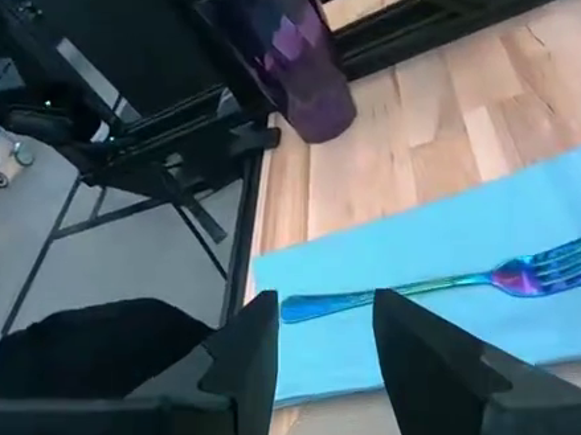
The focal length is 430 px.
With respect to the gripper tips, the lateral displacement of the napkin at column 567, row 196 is 0.146 m to the right.
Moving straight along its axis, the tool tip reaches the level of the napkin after 0.131 m.
